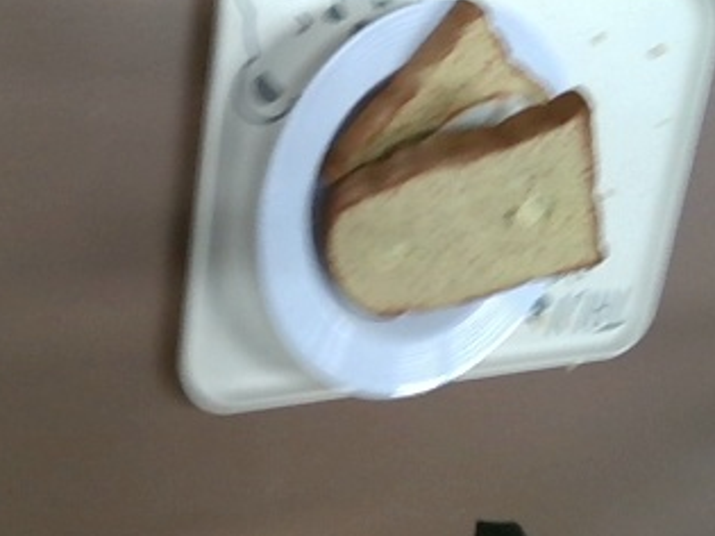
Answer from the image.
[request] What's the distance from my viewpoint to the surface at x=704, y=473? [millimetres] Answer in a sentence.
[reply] It's 812 mm away.
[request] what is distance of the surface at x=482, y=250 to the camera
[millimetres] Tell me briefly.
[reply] Approximately 476 mm.
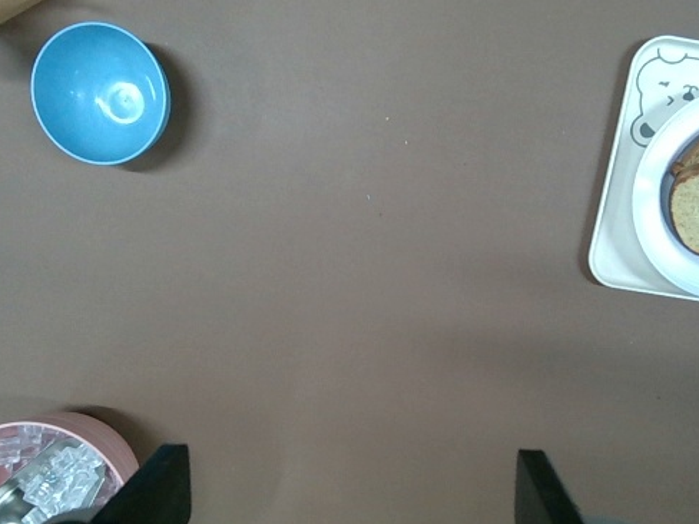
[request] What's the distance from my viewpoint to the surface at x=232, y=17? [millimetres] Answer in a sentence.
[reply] It's 589 mm away.
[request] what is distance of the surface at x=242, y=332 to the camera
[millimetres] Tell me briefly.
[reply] Approximately 644 mm.
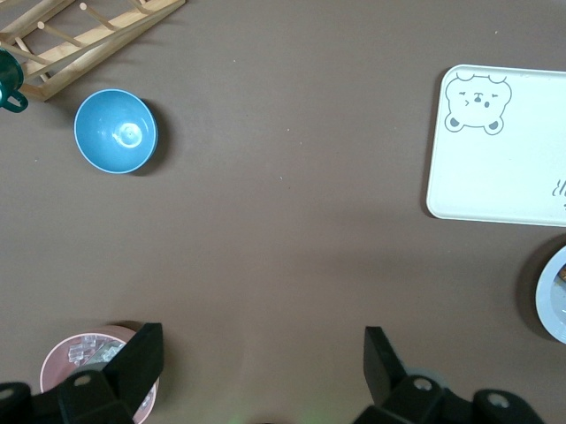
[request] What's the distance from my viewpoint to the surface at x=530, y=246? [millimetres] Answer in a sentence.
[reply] It's 636 mm away.
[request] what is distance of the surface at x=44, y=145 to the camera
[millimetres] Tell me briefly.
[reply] Approximately 609 mm.
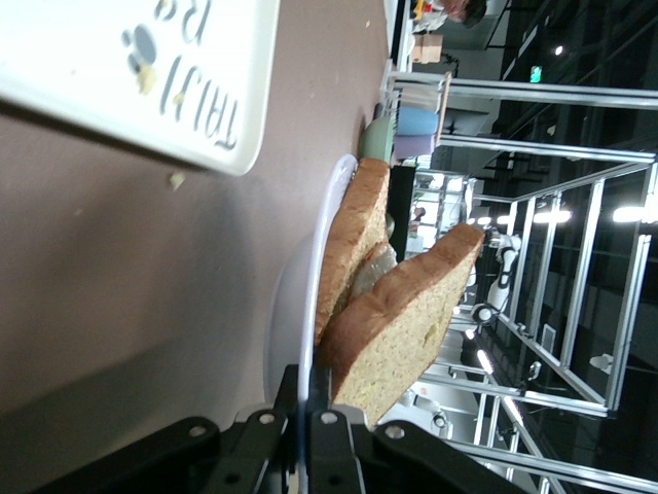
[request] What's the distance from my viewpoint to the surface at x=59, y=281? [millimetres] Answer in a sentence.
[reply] It's 135 mm away.
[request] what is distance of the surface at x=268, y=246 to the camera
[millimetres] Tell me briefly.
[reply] Approximately 347 mm.
